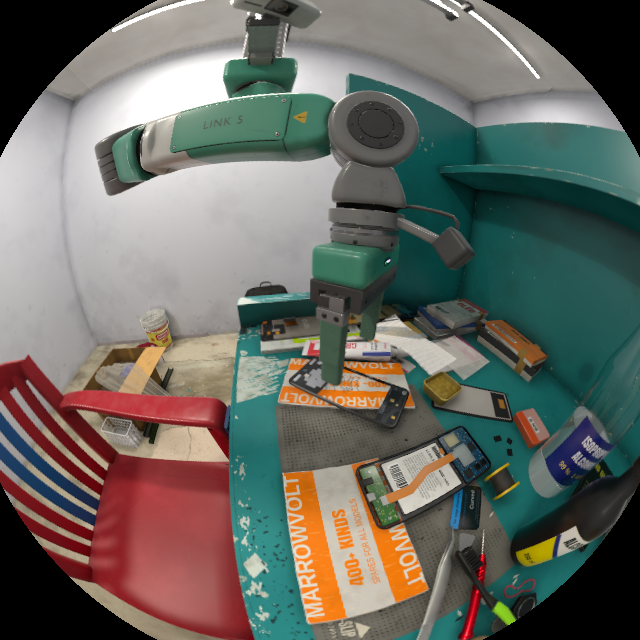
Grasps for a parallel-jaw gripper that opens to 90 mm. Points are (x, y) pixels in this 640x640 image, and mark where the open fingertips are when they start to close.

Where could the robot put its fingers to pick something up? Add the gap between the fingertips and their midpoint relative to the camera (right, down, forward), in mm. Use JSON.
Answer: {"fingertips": [[484, 466], [506, 505]], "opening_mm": 58, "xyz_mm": [187, 176, 125]}

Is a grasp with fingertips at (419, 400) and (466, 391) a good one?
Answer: Yes

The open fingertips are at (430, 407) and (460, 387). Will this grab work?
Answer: Yes

